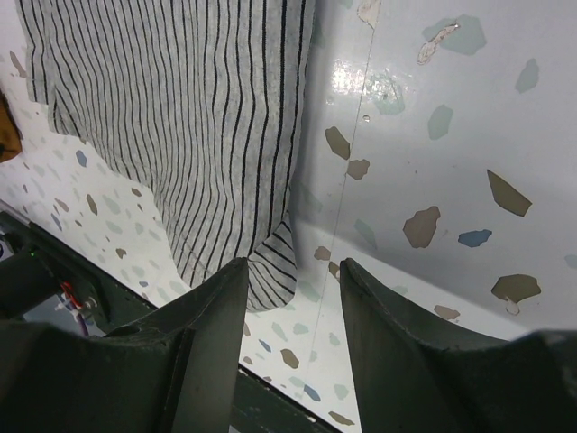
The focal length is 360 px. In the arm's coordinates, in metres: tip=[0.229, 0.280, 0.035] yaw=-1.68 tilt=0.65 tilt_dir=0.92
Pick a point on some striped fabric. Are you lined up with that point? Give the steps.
Striped fabric: pixel (183, 89)
Spot straight below the gripper: (322, 235)
Gap right in the picture ≈ -0.067 m
Gap up in the picture ≈ 0.061 m
Picture right, in the arm's axes = (cos(yaw), sin(yaw)) = (cos(-1.68), sin(-1.68)) = (-0.109, -0.994)
Picture up, in the arm's axes = (-sin(yaw), cos(yaw)) = (0.994, -0.109)
Move = gap right × picture right + gap up × picture up = -0.067 × (-0.109, -0.994) + 0.061 × (0.994, -0.109) = (0.068, 0.060) m
New position = tip + move = (0.229, 0.280) + (0.068, 0.060) = (0.297, 0.340) m
Distance to move = √(0.068² + 0.060²) = 0.091 m
Lined up (within 0.02 m)? 0.091 ≥ 0.02, so no
